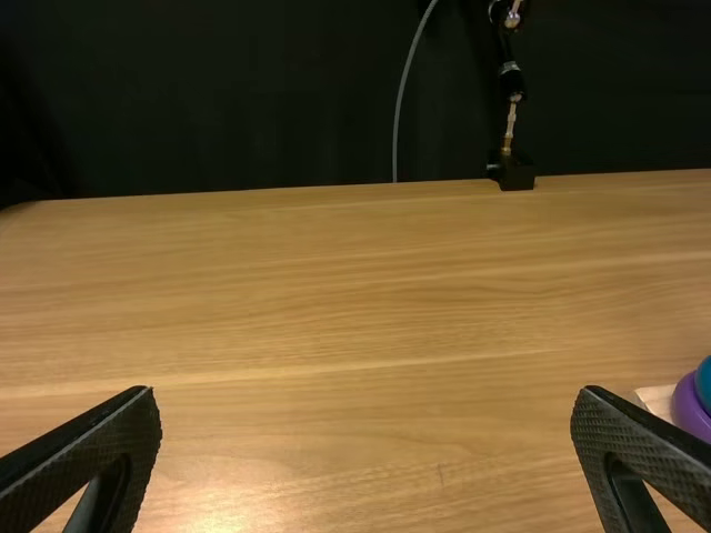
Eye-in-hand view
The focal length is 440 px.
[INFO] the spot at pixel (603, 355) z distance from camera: 31.8 cm
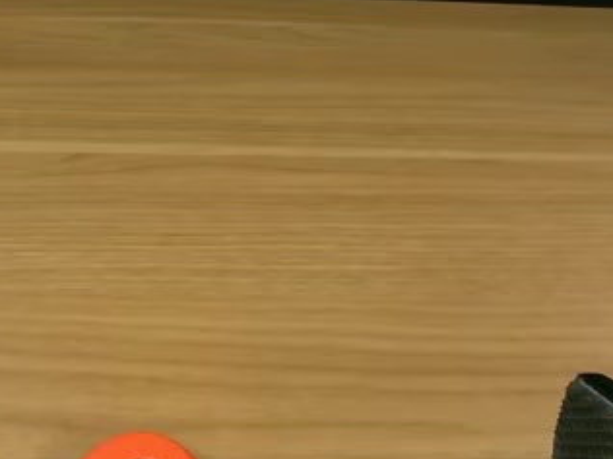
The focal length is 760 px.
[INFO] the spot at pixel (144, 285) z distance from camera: 32.4 cm
